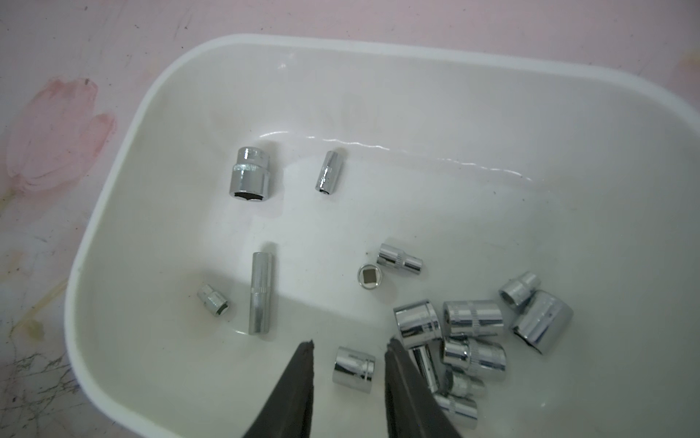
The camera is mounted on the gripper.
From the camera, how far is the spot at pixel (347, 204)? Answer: ~16.5 centimeters
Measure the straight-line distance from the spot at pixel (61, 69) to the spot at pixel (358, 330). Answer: ~35.7 centimeters
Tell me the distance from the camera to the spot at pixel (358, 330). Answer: ~14.8 centimeters
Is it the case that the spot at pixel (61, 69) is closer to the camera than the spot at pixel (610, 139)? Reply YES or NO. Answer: NO
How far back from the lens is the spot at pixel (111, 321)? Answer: ~11.4 centimeters
